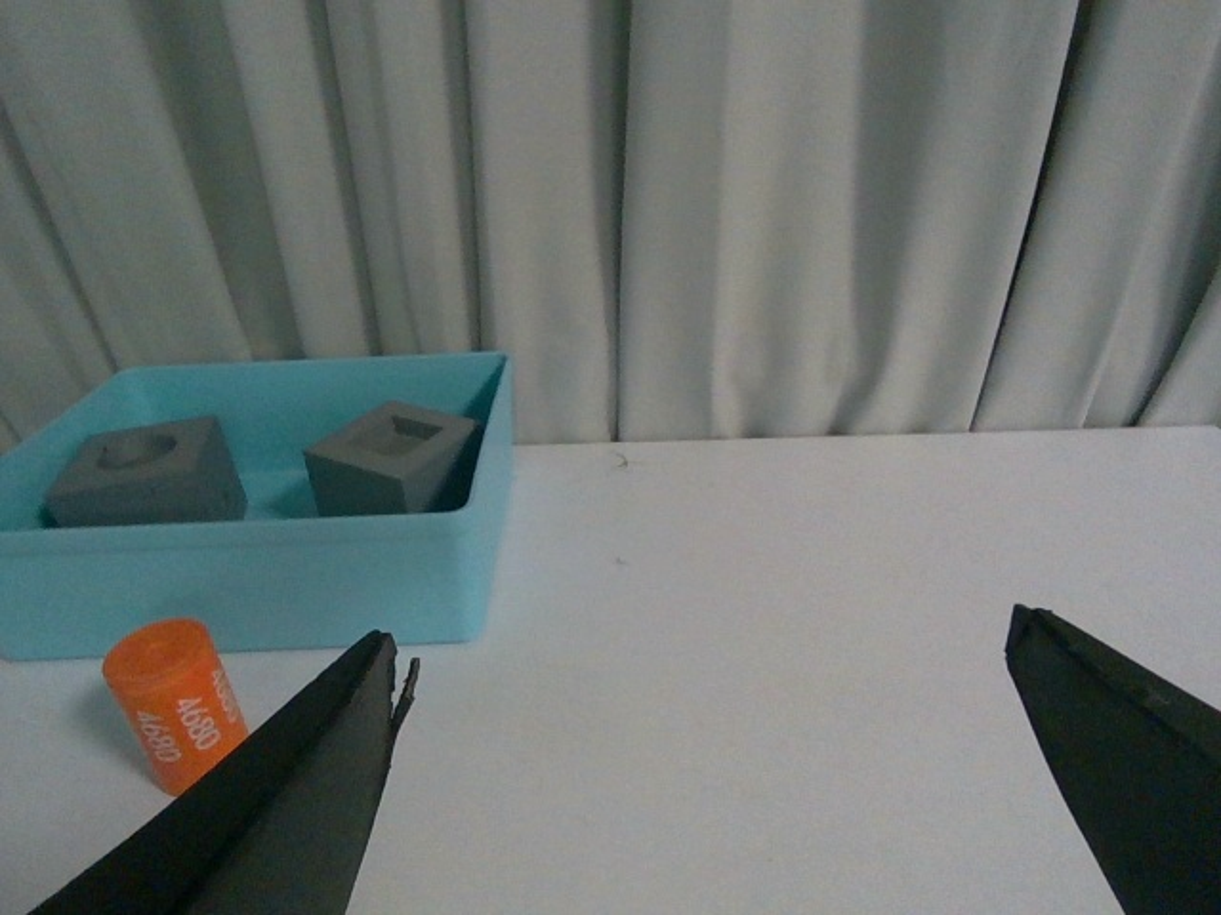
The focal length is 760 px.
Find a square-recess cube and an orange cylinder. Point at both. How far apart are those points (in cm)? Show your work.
Square-recess cube: pixel (388, 466), depth ≈ 49.8 cm
Orange cylinder: pixel (166, 677), depth ≈ 34.8 cm
Offset across the image ≈ 11.4 cm
Depth offset = 49.8 − 34.8 = 15.0 cm
Total distance = √(offset across the image² + depth offset²) = √(11.4² + 15.0²) = 18.8 cm
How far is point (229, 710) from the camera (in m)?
0.38
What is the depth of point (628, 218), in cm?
57.5
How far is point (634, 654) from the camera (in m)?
0.47
